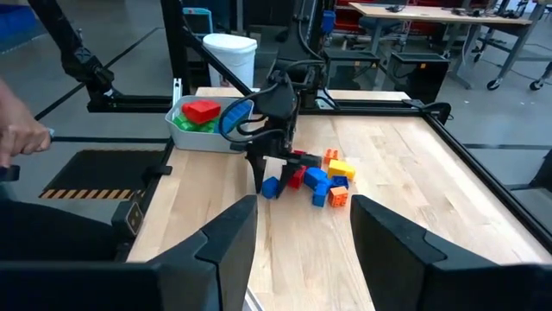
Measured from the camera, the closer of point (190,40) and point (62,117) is point (190,40).
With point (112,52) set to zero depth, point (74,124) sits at -1.123 metres.
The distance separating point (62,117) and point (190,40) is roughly 2.410 metres.
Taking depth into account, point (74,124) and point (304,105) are 2.335 metres apart.
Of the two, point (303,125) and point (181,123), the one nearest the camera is point (181,123).
